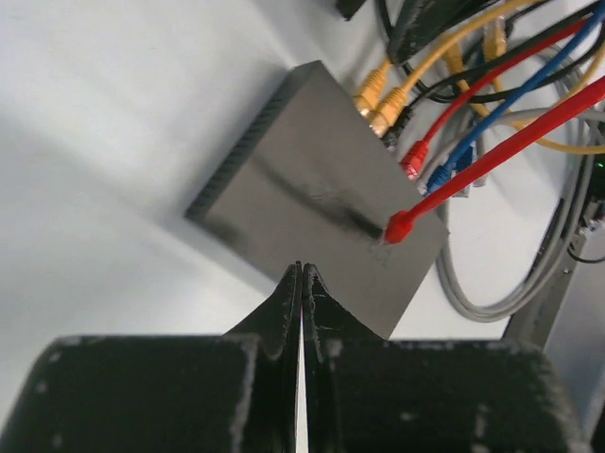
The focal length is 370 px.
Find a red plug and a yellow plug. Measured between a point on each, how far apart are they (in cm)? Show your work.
Red plug: pixel (400, 226), depth ≈ 20.3 cm
Yellow plug: pixel (369, 94), depth ≈ 21.3 cm
Difference across the image ≈ 7.8 cm
Depth difference = 21.3 − 20.3 = 1.0 cm
Total distance = √(difference across the image² + depth difference²) = √(7.8² + 1.0²) = 7.9 cm
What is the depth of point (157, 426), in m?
0.030
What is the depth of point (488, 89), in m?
0.278
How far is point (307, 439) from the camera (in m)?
0.075
